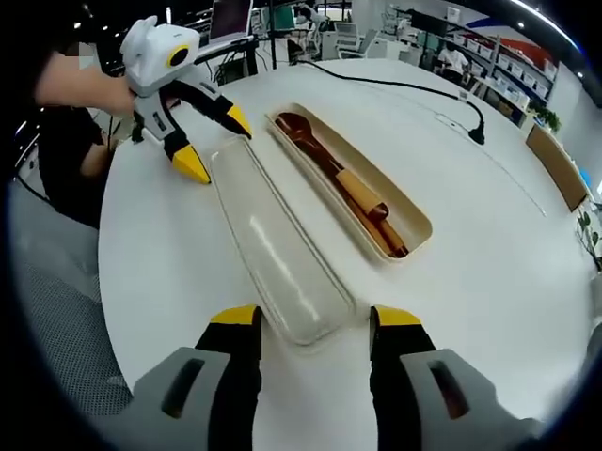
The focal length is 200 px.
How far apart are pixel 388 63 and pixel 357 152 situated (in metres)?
0.740

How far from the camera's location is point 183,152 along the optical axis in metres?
0.158

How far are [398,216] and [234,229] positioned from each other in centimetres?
13.2

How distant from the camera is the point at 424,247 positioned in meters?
0.144

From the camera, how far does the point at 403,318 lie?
0.081 metres

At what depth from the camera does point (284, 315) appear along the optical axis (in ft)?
0.394

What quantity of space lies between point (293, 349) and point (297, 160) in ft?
0.541

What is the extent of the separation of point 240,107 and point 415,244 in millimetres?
335

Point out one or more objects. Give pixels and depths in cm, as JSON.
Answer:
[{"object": "case", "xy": [414, 221], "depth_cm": 13.5}]

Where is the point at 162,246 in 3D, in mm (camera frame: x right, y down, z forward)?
(-139, 25, 147)

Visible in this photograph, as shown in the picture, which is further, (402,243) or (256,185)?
(256,185)

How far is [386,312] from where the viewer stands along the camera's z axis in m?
0.090

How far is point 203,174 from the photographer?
0.582 ft

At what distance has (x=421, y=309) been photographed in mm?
117

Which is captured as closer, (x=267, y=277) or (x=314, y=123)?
(x=267, y=277)

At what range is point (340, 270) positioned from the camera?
137 mm

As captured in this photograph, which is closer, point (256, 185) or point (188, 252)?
point (188, 252)

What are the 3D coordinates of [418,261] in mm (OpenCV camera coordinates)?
(84, 33, 138)
